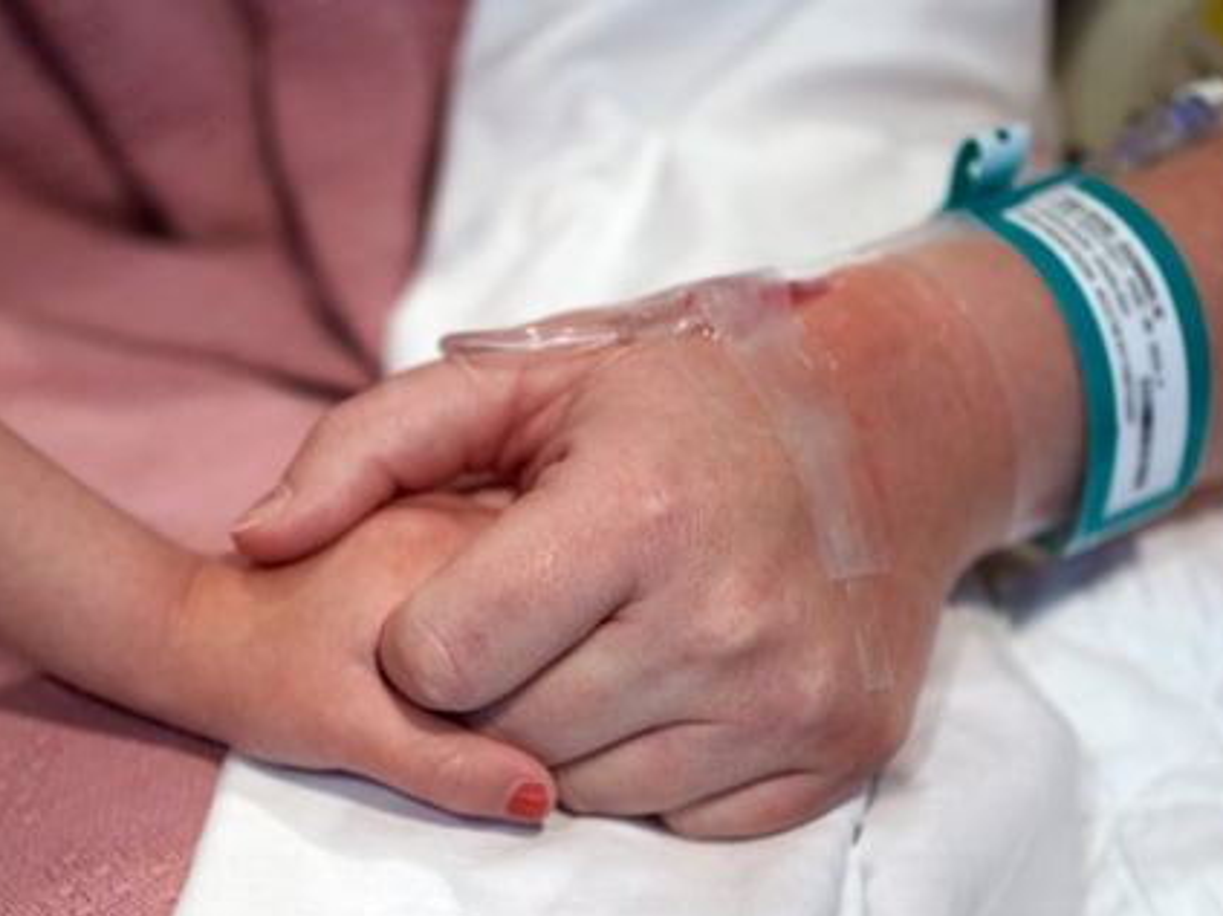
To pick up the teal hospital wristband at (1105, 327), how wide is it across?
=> Around 1.0 inches
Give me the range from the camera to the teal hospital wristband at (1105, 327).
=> Around 16.5 inches
